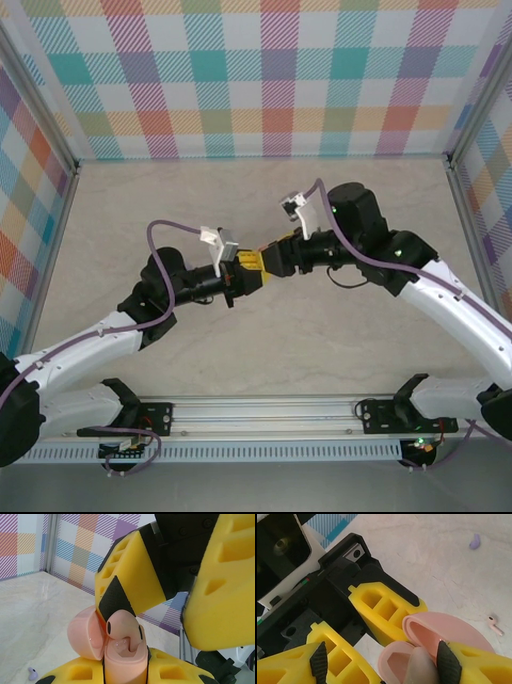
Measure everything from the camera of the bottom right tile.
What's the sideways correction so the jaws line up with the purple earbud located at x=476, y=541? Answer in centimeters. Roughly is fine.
Right by 18 cm
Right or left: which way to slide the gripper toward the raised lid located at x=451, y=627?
Right
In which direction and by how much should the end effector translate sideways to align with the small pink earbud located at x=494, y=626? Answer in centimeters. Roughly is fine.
Right by 17 cm
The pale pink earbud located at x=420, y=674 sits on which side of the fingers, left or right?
Right
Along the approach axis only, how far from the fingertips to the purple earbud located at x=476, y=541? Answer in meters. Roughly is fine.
About 0.34 m
